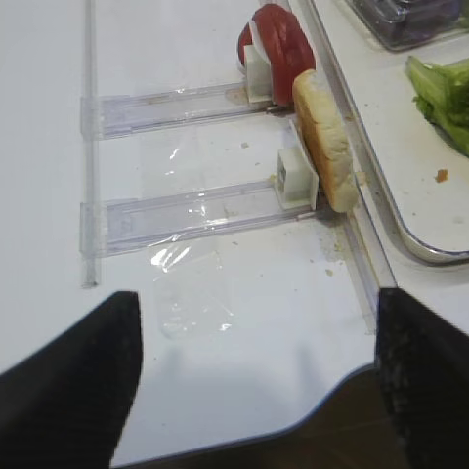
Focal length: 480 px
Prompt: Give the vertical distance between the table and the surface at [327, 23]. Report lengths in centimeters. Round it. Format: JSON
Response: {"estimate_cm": 0}

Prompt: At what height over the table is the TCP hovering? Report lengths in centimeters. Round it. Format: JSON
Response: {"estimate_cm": 16}

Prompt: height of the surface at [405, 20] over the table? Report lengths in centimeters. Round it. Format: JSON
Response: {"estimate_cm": 3}

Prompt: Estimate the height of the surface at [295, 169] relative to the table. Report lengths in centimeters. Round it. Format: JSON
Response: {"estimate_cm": 4}

